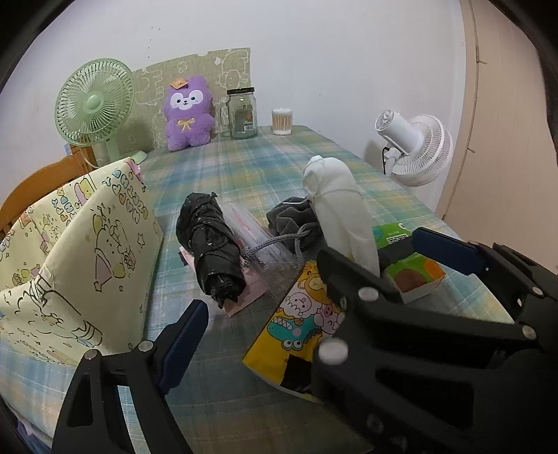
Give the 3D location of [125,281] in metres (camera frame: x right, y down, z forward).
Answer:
(-0.108, 0.025, 0.118)

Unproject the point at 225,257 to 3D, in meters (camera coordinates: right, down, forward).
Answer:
(-0.036, 0.009, 0.135)

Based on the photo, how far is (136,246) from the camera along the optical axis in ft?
0.48

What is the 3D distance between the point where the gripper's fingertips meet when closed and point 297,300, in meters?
0.02

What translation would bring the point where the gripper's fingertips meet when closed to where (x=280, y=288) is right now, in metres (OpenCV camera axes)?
(0.000, 0.000, 0.034)

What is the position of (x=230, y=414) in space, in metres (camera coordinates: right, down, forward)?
(-0.030, 0.100, 0.095)

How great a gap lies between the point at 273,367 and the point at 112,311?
10.1 cm

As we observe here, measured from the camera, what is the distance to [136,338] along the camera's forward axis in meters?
0.12

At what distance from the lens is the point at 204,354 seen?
0.12m

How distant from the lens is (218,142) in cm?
50.6

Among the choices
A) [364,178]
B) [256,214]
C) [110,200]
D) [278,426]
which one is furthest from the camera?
[364,178]

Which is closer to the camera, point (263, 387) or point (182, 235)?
point (263, 387)

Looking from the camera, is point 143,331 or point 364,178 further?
point 364,178

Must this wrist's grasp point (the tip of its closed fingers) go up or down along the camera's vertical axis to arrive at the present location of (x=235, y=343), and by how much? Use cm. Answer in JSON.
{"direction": "down", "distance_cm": 3.2}

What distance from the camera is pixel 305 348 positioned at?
0.10 m

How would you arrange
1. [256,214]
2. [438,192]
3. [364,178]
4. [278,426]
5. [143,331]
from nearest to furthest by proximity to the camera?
[278,426] → [143,331] → [256,214] → [364,178] → [438,192]

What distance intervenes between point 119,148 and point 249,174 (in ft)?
1.79

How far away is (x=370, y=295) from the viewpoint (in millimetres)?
67

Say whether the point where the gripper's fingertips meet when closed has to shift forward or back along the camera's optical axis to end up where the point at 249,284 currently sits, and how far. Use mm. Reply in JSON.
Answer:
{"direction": "forward", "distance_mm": 36}

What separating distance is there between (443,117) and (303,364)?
4.079ft

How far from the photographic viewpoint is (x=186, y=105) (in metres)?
0.43

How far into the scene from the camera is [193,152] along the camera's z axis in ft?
1.50

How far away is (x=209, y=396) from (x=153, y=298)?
0.320 ft

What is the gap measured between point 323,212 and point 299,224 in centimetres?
5.4

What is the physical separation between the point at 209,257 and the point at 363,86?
813mm

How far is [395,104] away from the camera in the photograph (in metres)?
0.65
